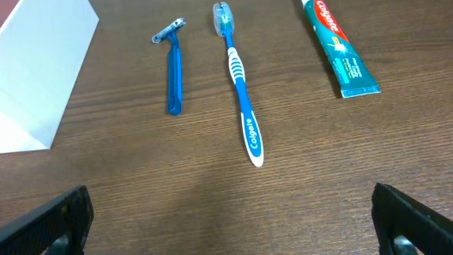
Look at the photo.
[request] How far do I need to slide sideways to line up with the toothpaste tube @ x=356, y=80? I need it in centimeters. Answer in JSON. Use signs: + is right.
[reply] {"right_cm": 11.5}
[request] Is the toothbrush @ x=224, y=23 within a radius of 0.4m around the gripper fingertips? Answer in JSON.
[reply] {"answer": true}
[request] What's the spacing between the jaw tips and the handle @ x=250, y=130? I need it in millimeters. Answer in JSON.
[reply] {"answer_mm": 138}
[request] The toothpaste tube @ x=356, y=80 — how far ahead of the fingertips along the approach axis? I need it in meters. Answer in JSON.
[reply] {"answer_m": 0.158}
